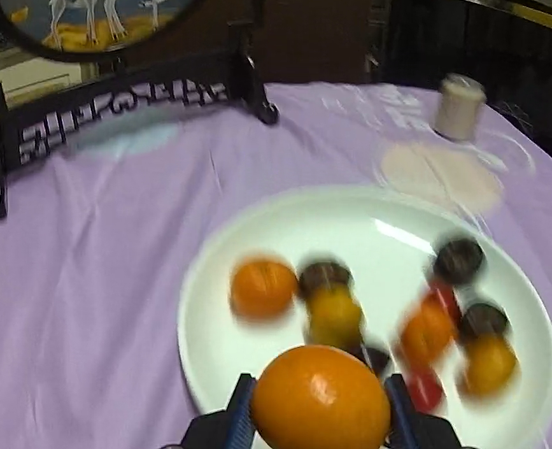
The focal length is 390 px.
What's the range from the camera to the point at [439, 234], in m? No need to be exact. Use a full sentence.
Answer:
The point at [439, 234] has a depth from the camera of 0.31 m.
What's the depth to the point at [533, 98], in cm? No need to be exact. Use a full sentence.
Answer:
From the lens, the point at [533, 98] is about 115 cm away.
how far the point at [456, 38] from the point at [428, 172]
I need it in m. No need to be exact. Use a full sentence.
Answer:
The straight-line distance between the point at [456, 38] and the point at [428, 172] is 0.89 m.
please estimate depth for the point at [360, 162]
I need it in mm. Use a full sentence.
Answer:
The camera sees the point at [360, 162] at a depth of 452 mm.
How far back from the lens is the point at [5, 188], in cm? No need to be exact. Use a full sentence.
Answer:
The point at [5, 188] sits 40 cm from the camera.
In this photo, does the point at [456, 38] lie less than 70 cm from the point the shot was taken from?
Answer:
no
